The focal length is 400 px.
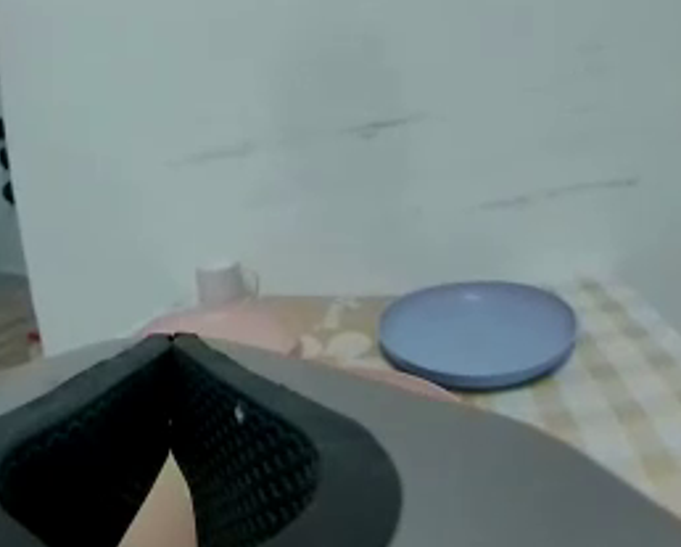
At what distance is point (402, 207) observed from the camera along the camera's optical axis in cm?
69.8

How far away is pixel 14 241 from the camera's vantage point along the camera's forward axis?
12.084 ft

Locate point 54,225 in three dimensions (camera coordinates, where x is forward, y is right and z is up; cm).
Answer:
(86.7, -73.3, 8.6)

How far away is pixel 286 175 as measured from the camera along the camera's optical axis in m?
0.713

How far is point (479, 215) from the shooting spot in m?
0.682

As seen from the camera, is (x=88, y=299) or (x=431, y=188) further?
(x=88, y=299)

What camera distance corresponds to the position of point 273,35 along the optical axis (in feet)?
2.058

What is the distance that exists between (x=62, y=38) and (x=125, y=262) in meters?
0.599

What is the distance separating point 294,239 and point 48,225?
0.685 metres

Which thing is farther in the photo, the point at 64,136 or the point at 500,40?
the point at 64,136

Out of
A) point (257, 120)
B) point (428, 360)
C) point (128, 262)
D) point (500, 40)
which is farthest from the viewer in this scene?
point (128, 262)

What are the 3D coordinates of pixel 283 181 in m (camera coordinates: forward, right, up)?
(0.716, -0.096, 0.163)

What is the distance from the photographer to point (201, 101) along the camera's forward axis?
68.9 cm

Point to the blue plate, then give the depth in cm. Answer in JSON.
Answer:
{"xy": [476, 334], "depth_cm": 58.7}

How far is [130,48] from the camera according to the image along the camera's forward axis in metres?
0.671

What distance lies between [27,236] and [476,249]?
3.613 feet

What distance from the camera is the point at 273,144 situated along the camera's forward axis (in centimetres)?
69.7

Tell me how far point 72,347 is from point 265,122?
2.748ft
